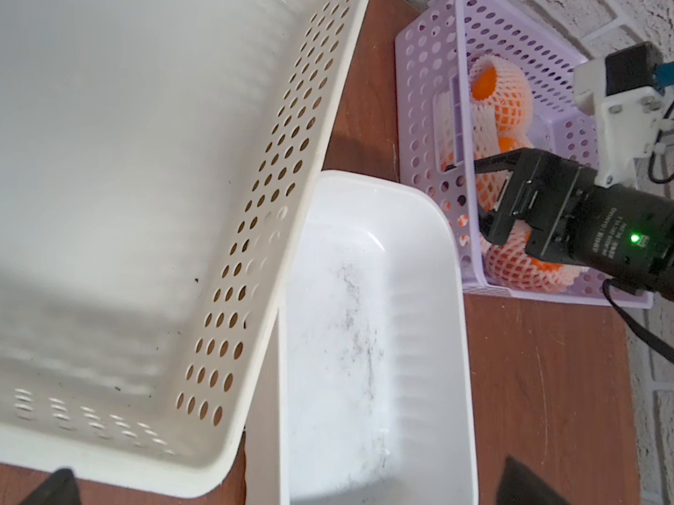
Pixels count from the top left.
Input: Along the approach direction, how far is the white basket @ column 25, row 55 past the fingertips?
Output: 196mm.
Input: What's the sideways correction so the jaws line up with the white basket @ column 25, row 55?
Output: Left 151mm.
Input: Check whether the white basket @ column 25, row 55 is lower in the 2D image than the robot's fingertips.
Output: No.
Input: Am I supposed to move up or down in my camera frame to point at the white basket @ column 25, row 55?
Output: Up.
